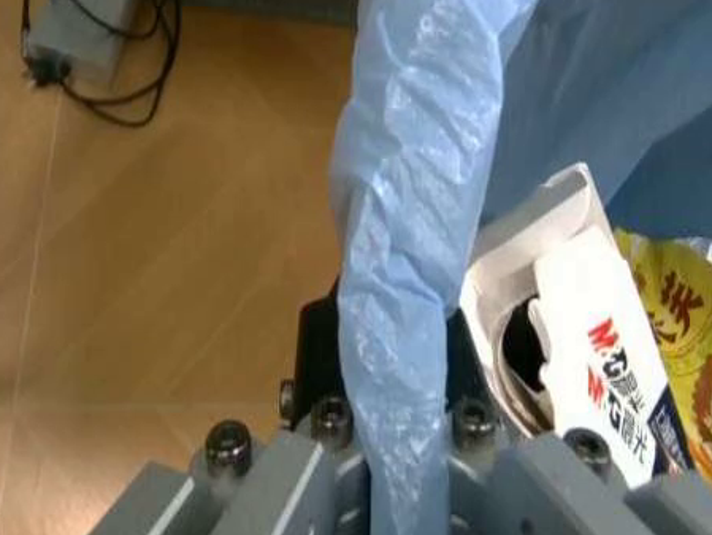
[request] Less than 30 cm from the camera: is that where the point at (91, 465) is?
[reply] nope
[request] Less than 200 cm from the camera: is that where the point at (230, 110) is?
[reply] yep
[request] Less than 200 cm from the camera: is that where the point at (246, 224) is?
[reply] yep
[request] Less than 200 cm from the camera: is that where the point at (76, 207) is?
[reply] yep
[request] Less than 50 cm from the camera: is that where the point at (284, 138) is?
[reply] nope
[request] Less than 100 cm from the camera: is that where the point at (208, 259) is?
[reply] yep
